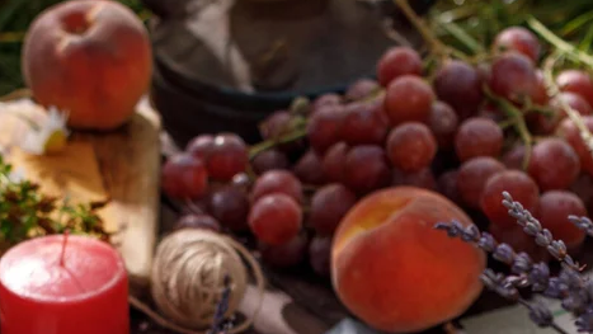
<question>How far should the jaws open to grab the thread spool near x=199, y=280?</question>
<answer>The real-world width of the thread spool near x=199, y=280 is close to 6.1 centimetres.</answer>
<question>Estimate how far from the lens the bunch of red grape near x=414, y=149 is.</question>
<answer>The depth of the bunch of red grape near x=414, y=149 is 91.5 centimetres.</answer>
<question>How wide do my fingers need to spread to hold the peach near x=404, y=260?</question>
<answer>The peach near x=404, y=260 measures 7.4 centimetres across.</answer>
